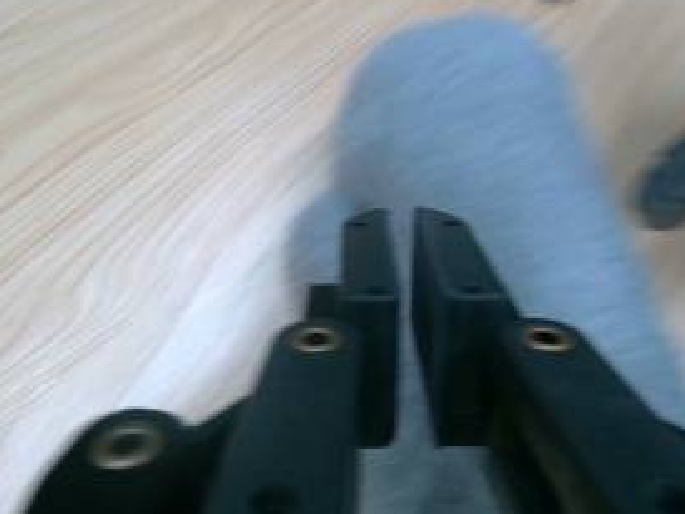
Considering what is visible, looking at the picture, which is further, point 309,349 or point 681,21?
point 681,21

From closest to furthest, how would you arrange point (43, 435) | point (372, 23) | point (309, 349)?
point (309, 349) < point (43, 435) < point (372, 23)

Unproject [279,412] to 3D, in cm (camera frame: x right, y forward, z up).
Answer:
(-0.7, 6.3, -1.8)

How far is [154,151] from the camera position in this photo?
22.7cm

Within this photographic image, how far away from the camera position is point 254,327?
0.618 ft

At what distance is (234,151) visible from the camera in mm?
229

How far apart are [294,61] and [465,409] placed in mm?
215

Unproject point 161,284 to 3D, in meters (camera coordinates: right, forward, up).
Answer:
(-0.064, 0.195, -0.010)

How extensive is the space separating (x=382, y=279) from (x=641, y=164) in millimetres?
200

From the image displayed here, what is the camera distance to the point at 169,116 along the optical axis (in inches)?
9.34

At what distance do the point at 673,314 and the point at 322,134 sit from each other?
0.158 metres

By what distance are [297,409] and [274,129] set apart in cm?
18.9

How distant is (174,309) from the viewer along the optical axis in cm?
19.0

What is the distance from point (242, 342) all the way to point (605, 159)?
17.7 cm

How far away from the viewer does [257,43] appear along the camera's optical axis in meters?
0.265

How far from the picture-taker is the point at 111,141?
22.8 centimetres

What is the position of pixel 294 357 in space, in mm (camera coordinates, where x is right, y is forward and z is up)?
(-6, 74, -14)

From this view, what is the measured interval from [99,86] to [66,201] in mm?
63

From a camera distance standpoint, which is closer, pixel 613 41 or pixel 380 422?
pixel 380 422

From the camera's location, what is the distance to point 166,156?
0.740 feet

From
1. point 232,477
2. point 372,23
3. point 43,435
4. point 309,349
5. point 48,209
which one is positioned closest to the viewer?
point 232,477

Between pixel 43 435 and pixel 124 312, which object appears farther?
pixel 124 312

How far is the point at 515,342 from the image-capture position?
75 mm
